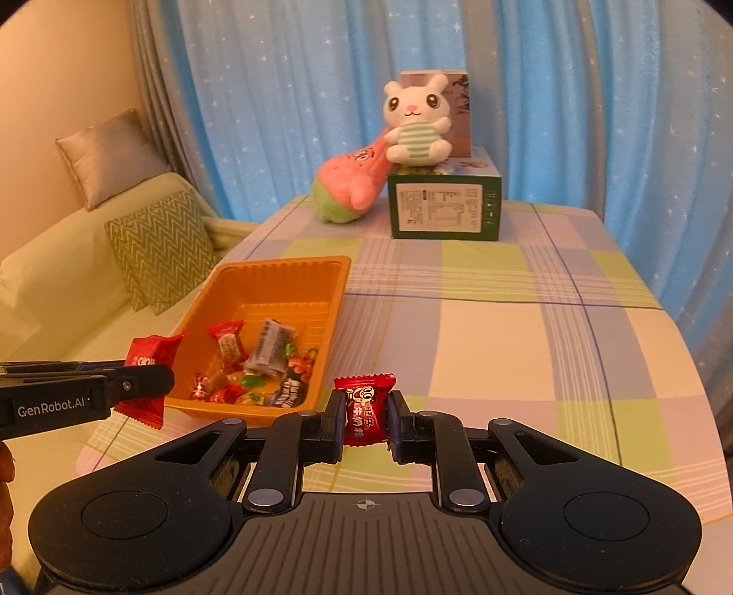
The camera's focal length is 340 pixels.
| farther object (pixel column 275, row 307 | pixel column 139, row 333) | Pixel column 139, row 333 |
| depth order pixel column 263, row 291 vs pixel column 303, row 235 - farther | Pixel column 303, row 235 |
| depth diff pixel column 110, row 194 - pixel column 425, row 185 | 47.8 centimeters |
